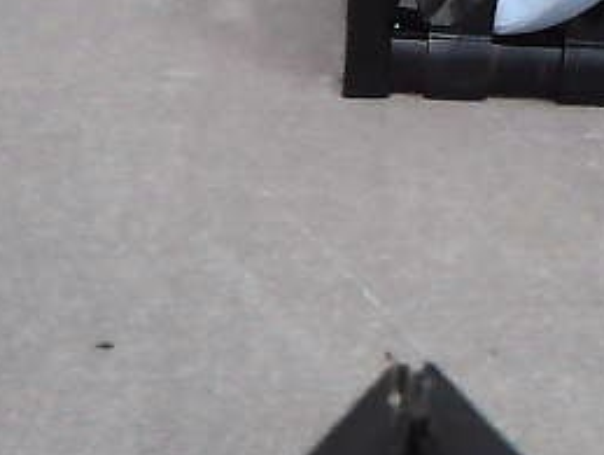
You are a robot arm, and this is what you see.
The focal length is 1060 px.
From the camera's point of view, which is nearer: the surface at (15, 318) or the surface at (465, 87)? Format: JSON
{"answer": "surface at (15, 318)"}
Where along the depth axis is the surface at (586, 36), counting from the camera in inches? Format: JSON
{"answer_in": 14.7}
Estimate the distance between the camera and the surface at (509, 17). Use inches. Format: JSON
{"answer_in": 14.3}
